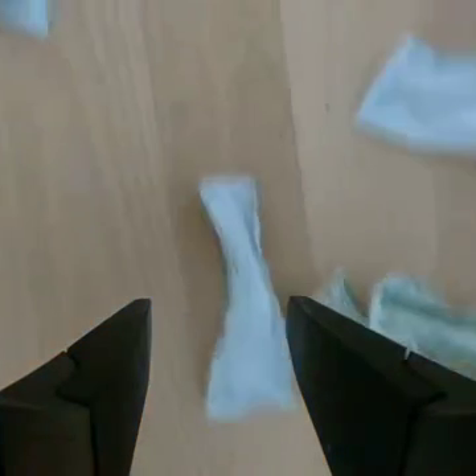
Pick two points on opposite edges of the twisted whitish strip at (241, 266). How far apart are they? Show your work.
True span ~ 8.7 cm
Edge pixels: (235, 176), (251, 412)
Span in the image = sqrt((251 - 235)**2 + (412 - 176)**2) = 237 px
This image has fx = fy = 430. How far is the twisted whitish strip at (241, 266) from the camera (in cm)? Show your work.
Distance from the camera = focal length * true span / span in the image = 430 * 8.7 / 237 = 15.8 cm
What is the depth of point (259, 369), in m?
0.156
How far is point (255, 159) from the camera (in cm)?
14.8
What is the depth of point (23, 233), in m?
0.152
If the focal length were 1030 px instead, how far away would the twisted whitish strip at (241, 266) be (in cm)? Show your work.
Distance from the camera = focal length * true span / span in the image = 1030 * 8.7 / 237 = 37.8 cm
